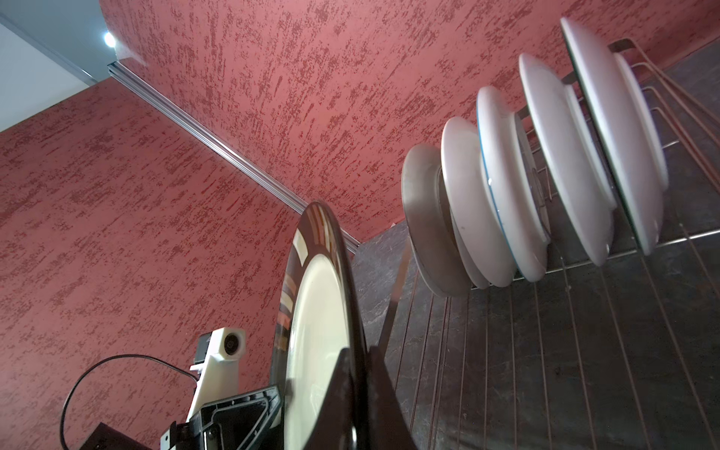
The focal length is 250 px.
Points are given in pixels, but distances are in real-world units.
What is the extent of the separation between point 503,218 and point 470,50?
34.1 cm

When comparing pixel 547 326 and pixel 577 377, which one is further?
pixel 547 326

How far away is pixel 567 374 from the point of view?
24.3cm

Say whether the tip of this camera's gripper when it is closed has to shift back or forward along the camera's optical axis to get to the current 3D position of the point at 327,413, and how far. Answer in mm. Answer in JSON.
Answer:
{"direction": "back", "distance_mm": 30}

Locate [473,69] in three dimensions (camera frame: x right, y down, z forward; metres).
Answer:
(0.202, -0.241, 0.436)

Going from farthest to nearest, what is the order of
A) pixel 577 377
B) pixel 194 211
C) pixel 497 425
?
pixel 194 211, pixel 497 425, pixel 577 377

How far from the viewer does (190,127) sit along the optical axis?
82.5cm

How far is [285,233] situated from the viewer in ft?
2.92

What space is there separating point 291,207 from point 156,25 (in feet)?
1.86

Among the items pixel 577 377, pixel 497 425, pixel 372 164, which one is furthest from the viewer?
pixel 372 164

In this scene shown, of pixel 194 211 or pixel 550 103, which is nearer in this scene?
pixel 550 103

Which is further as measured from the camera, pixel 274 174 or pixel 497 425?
pixel 274 174

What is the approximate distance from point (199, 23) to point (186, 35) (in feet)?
0.21

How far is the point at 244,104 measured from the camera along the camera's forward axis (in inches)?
27.17

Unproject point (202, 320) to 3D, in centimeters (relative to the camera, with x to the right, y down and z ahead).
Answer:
(-41.5, 25.9, 68.7)

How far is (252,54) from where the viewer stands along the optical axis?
570mm

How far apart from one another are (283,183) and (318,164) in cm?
20.7

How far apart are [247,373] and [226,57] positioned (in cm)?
76.5

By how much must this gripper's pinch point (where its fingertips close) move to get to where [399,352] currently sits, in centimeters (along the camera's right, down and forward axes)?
(8.0, 17.3, 35.8)

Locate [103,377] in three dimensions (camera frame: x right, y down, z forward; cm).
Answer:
(-55.9, 32.9, 56.1)

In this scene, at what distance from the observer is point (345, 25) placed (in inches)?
17.98

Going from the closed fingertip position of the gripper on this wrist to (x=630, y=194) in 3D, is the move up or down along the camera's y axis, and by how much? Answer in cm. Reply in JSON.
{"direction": "up", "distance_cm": 6.5}

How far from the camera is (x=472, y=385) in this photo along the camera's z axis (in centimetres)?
31.1

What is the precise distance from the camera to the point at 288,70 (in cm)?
56.5

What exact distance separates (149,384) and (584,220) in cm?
85.0

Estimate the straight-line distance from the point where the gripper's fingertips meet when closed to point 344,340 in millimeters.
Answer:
32

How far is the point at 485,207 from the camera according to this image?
0.837 ft
